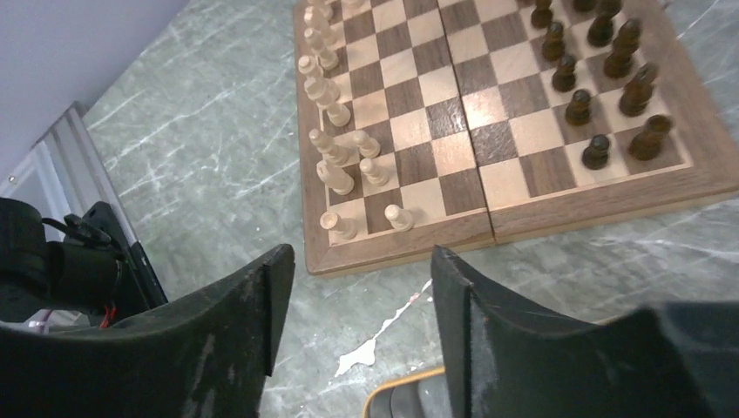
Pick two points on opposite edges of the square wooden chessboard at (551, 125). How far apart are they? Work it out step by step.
Real size ~ 29.5 cm
Opposite edges: (299, 139), (717, 117)
Size in the image = sqrt((717 - 299)**2 + (139 - 117)**2) = 419 px
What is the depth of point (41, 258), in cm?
30.3
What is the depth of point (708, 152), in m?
0.222
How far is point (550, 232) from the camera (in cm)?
25.3
